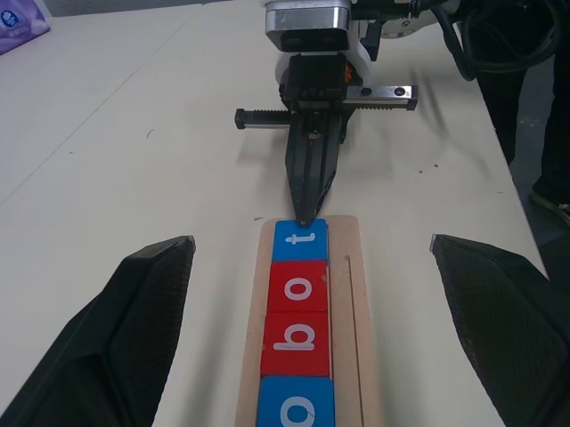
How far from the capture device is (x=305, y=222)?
213mm

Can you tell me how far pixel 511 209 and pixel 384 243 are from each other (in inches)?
3.43

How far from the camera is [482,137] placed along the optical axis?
0.892ft

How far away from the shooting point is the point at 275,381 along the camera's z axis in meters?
0.15

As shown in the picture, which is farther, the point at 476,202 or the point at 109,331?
the point at 476,202

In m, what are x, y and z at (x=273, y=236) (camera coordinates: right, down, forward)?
(-0.007, 0.012, 0.214)

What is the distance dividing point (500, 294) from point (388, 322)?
113mm

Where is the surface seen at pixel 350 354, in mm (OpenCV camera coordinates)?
(31, 65, 164)

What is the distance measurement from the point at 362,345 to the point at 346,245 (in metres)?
0.06

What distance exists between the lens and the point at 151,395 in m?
0.07

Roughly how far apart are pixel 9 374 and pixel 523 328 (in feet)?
0.80

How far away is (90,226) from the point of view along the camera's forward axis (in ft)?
0.85

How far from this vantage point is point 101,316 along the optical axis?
0.06 m

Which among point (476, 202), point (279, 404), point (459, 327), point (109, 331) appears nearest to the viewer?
point (109, 331)

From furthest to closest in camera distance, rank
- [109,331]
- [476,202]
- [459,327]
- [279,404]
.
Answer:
1. [476,202]
2. [279,404]
3. [459,327]
4. [109,331]

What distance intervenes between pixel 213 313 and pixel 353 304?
0.08 m

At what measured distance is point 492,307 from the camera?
0.08 meters

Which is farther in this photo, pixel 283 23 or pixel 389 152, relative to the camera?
pixel 389 152

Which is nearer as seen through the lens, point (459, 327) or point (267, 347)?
point (459, 327)

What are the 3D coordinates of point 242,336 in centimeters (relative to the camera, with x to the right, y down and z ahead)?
(-2.3, 6.4, 18.6)

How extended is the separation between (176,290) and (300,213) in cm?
13.4

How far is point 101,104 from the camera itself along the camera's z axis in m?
0.40

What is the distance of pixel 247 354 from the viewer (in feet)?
0.56
